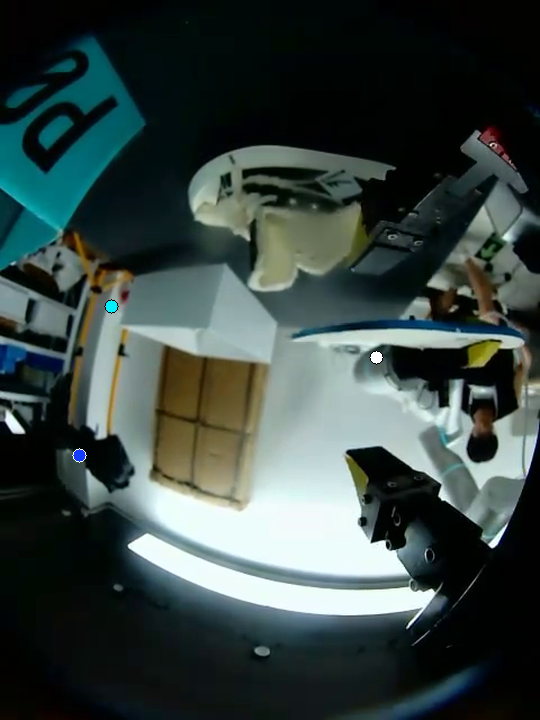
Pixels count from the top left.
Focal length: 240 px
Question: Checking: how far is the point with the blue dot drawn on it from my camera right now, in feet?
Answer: 4.0

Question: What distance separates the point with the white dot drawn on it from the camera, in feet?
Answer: 1.3

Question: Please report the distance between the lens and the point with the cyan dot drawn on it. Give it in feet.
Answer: 6.1

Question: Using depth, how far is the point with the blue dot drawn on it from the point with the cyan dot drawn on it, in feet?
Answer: 4.4

